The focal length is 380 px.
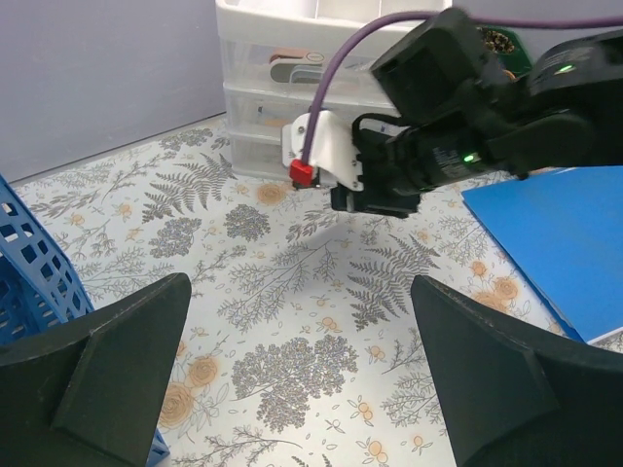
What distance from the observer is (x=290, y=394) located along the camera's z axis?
37.9 cm

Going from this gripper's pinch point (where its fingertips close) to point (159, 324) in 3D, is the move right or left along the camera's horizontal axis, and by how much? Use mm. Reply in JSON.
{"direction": "left", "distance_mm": 44}

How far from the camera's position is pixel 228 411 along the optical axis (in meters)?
0.366

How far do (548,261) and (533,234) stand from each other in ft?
0.143

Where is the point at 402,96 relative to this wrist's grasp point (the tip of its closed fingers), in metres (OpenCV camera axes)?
(0.072, -0.119, 0.124)

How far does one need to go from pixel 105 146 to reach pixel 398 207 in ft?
1.499

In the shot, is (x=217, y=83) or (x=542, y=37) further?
(x=542, y=37)

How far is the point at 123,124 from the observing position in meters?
0.569

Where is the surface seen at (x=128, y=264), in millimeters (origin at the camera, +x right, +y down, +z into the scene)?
(-209, 32, 451)

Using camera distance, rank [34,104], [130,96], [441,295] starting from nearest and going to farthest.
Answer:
[441,295] → [34,104] → [130,96]

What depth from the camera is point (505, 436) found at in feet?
0.270

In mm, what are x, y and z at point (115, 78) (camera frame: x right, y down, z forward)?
(-257, -217, 516)

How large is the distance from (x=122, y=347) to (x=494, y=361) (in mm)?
90

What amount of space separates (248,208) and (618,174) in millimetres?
581

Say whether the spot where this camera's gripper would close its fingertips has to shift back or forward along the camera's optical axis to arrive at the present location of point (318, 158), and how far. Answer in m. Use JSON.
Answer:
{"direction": "forward", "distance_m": 0.159}

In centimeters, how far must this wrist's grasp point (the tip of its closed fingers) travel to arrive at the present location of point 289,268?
31.6

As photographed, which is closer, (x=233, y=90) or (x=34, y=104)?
(x=233, y=90)

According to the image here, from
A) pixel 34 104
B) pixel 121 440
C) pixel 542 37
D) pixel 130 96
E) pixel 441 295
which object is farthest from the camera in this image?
pixel 542 37

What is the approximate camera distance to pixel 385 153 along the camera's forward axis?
0.339 metres

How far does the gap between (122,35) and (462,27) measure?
0.435m

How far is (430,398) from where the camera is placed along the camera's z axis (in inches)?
15.22

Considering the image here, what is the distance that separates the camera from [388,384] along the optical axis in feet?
1.284

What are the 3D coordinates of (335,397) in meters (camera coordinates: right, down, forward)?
(0.031, 0.160, 0.380)

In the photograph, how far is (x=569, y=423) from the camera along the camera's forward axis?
0.063m

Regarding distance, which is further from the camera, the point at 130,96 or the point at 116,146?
the point at 116,146

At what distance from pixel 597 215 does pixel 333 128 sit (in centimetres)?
45.6

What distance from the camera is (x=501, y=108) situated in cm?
25.4
